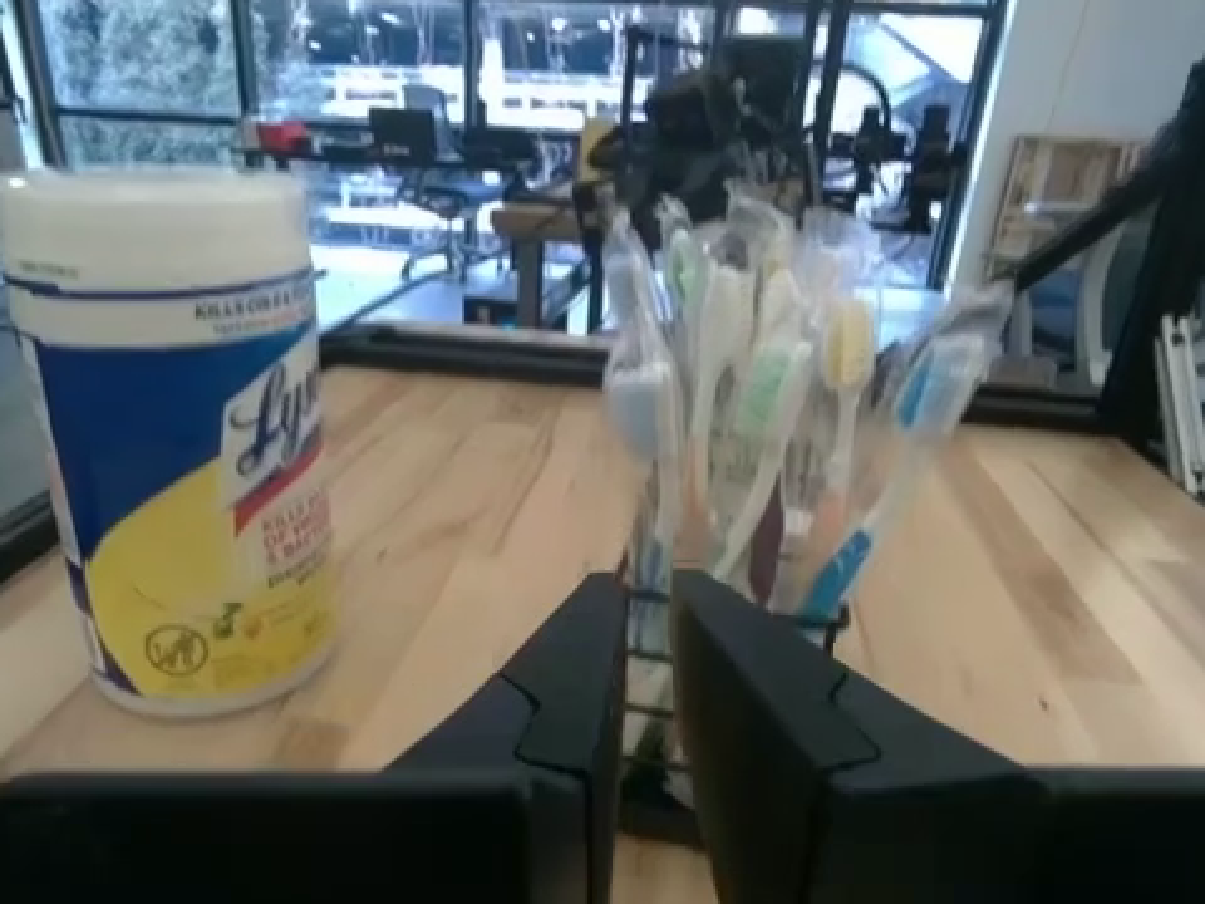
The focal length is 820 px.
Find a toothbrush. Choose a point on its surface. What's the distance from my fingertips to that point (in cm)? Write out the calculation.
Where the fingertips would meet: pixel (653, 601), depth ≈ 11.0 cm
Toothbrush: pixel (950, 372), depth ≈ 21.3 cm
Forward = object depth - fingertip depth = 21.3 - 11.0 = 10.3 cm
Right of the fingertips ≈ 8.8 cm
Down from the fingertips ≈ -4.2 cm
Total distance = √(forward² + right² + down²) = √(10.3² + 8.8² + (-4.2)²) = 14.2 cm
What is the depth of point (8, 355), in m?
3.484
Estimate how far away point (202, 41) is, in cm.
457.4
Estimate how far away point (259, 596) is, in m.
0.327
